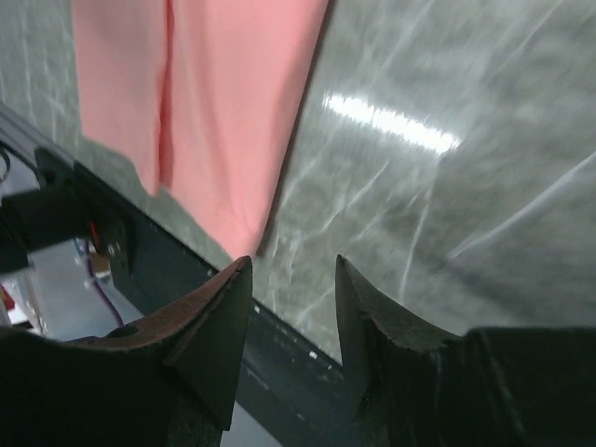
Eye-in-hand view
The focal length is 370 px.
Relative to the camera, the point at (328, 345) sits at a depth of 23.0 centimeters.
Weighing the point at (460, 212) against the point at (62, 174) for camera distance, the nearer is the point at (460, 212).
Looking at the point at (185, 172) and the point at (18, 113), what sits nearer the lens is the point at (185, 172).
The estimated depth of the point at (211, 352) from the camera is 8.9 centimeters.
